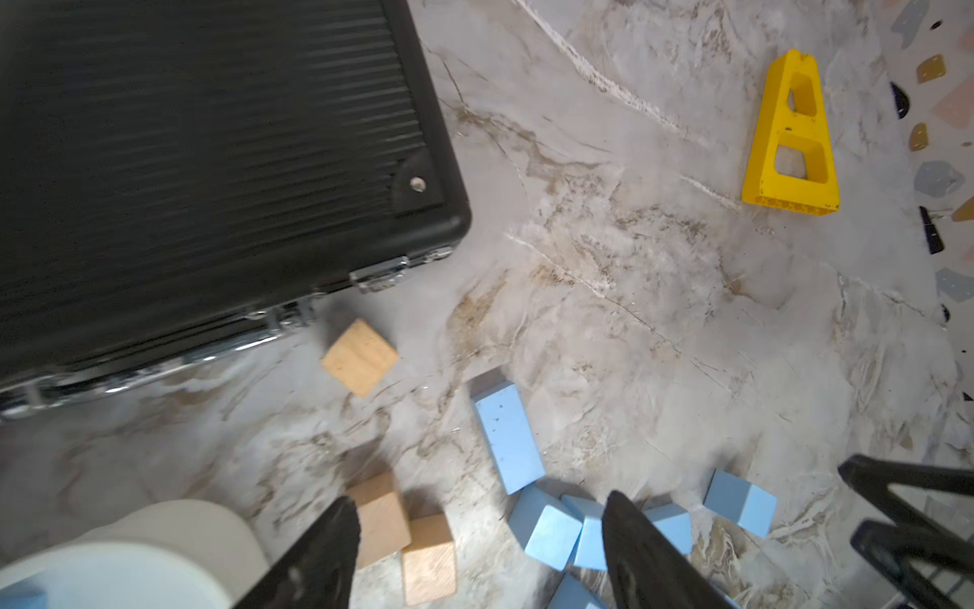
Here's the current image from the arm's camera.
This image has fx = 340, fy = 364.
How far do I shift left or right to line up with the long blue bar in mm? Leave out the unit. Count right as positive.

17

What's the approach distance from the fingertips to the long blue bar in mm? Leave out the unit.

98

